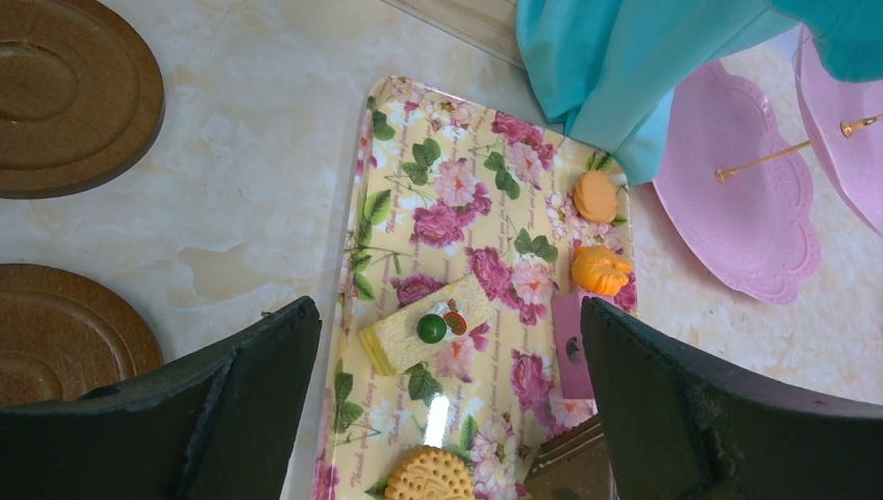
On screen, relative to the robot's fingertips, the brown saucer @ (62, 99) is higher.
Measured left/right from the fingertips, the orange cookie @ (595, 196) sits 10.7 centimeters to the right.
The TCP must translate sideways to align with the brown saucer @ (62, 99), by 18.0 centimeters to the left.
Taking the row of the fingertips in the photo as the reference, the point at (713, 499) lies below it.
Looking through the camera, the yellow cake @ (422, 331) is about 21.5 centimeters away.
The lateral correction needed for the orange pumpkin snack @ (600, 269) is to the right.
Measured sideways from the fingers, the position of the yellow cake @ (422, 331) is 1.3 centimeters to the left.
